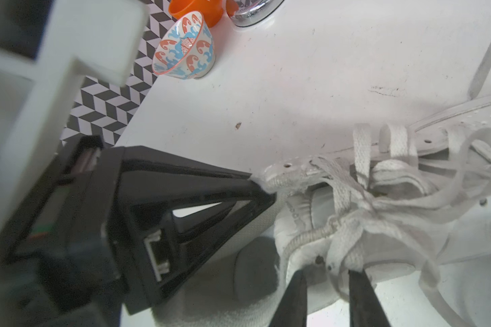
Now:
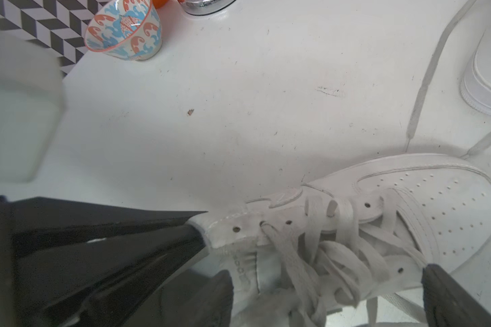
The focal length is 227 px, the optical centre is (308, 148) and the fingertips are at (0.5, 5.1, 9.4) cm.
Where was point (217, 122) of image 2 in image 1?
[263, 135]
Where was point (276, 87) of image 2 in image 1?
[324, 92]
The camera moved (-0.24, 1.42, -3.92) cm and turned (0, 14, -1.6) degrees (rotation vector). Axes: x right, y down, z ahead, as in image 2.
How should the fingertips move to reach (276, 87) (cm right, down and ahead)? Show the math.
In image 1: (324, 92)
Lens distortion: small
Without the rotation = (324, 92) rotated by (0, -14, 1.6) degrees = (270, 91)
Parallax in x = 270 − 276 = -6 px, too small to triangulate
Depth ≈ 30.5 cm
Right of the camera ≈ -4.4 cm
Down from the camera ≈ -7.7 cm
Offset = (right, down, depth) − fingertips = (-4.4, -7.7, 30.5) − (0.5, 5.1, 9.4) = (-4.9, -12.8, 21.1) cm
Would closing now pinch that exact spot? no
